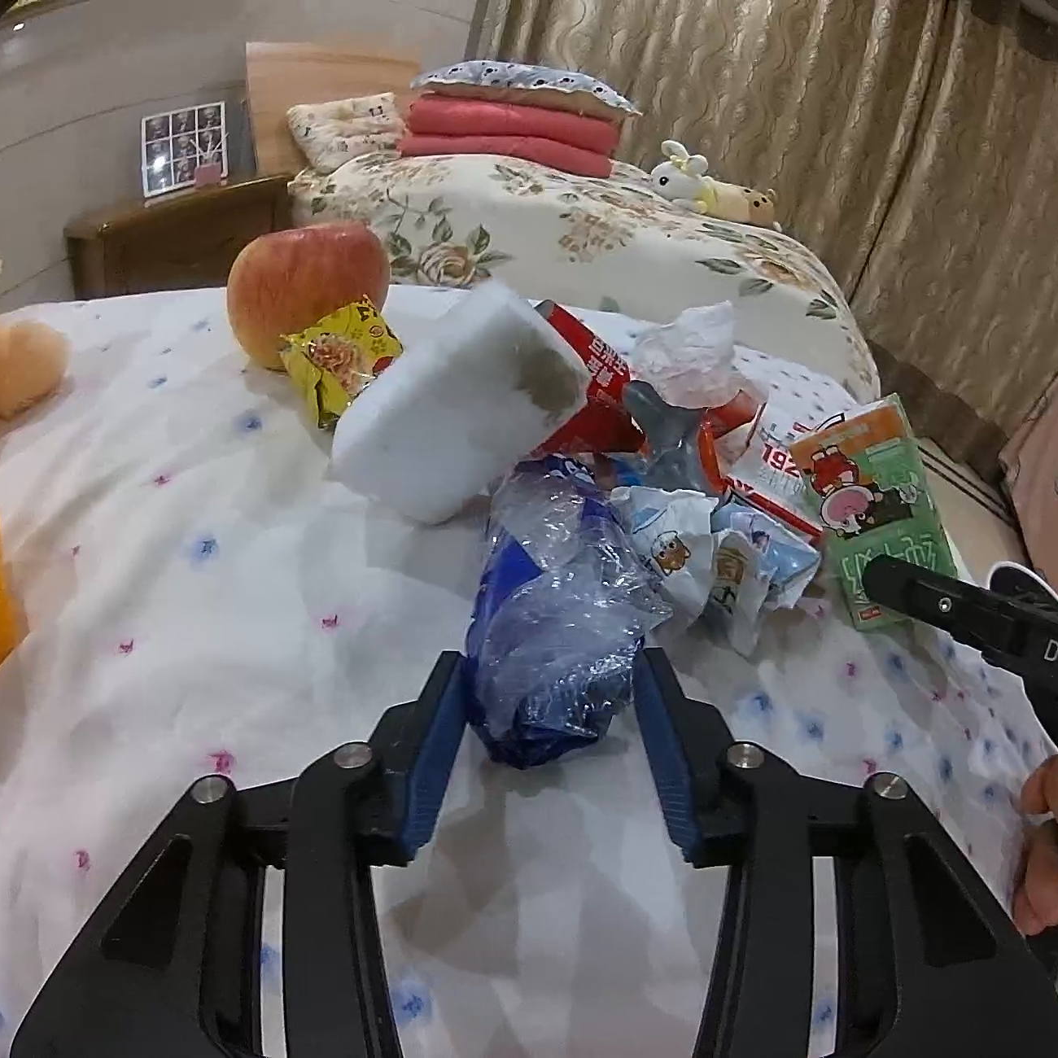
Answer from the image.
Prompt: The spot occupied by the white foam block at <450, 408> is where the yellow snack packet at <340, 359> needs to end up; what move in the camera's left/right, up/down and forward/back directions gets it there?
Response: right 57mm; down 36mm; back 47mm

Prompt: If the camera stays put, does the apple need to go right or left to end up horizontally centred?
Response: right

Prompt: Does the white foam block at <450, 408> measure more than 91mm in width? Write 1 for yes and 0 for no.
Response: 0

